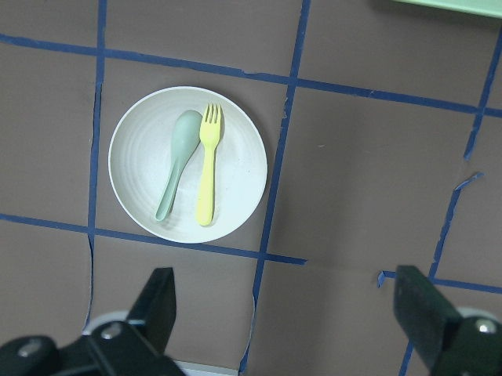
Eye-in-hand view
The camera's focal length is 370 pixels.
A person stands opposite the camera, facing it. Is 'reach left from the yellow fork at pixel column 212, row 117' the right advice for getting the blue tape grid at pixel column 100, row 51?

no

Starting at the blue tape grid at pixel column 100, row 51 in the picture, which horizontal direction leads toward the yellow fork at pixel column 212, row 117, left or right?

right

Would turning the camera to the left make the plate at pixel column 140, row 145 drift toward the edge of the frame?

no

